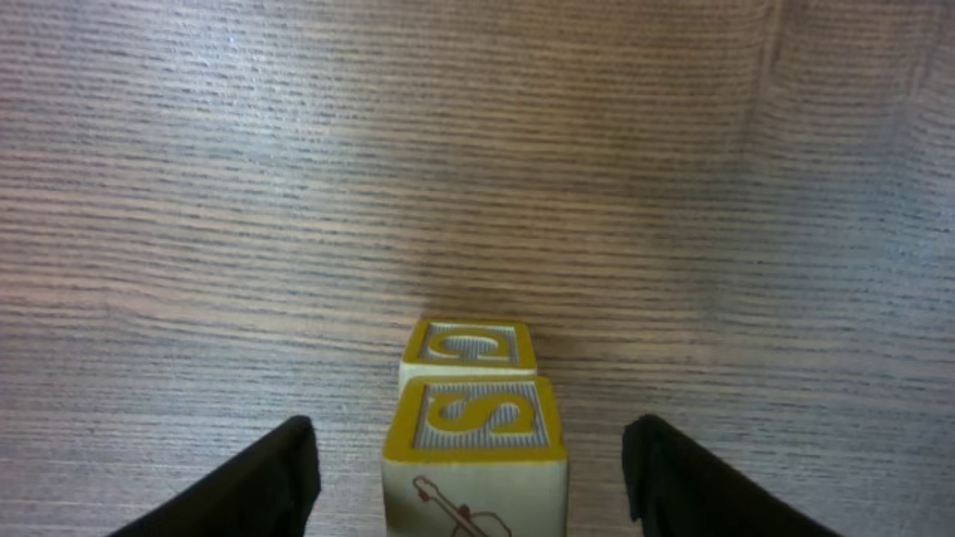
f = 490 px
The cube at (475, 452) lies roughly 0.7 inches from the fingertips.
